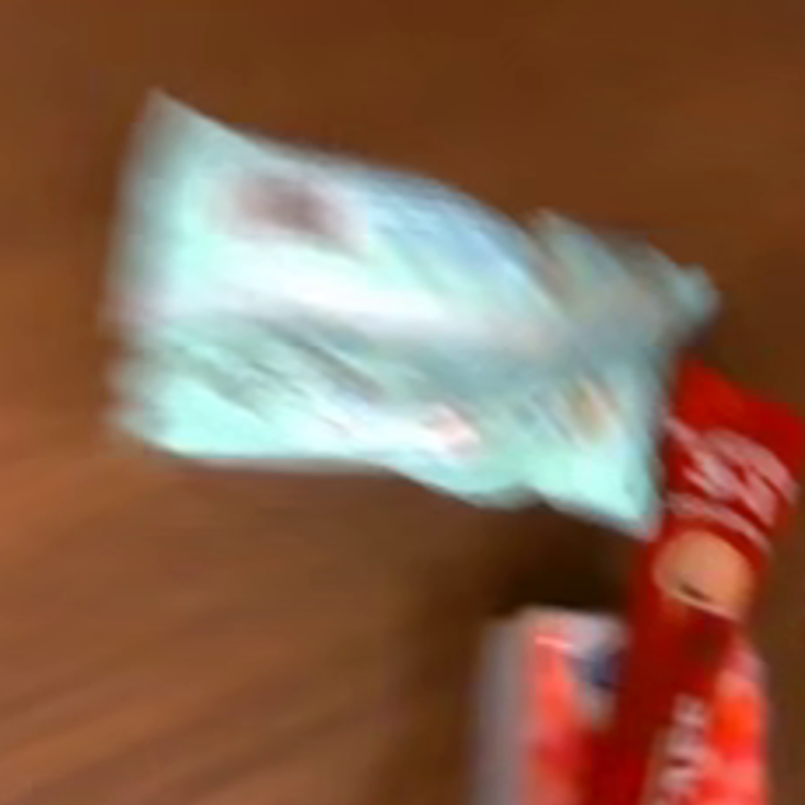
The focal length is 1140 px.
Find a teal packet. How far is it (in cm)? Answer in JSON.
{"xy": [362, 327], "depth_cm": 21.9}
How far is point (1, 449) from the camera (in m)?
0.230
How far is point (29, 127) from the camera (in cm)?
25.3
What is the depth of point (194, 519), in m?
0.238
